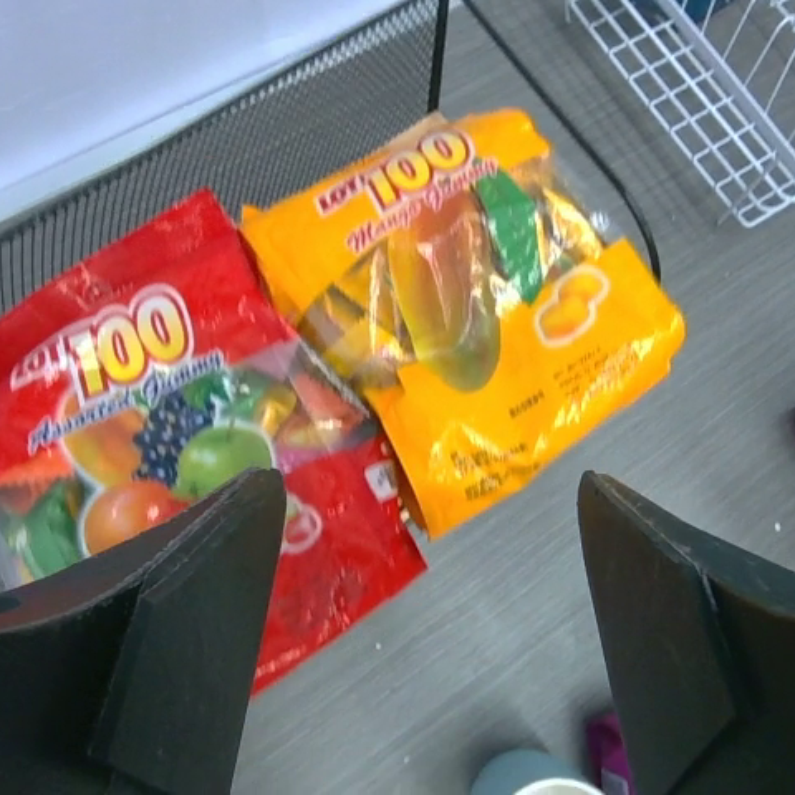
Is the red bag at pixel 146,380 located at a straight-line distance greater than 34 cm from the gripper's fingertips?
No

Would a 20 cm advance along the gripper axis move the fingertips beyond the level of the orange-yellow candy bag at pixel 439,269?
Yes

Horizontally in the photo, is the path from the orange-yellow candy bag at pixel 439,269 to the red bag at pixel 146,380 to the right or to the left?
Left

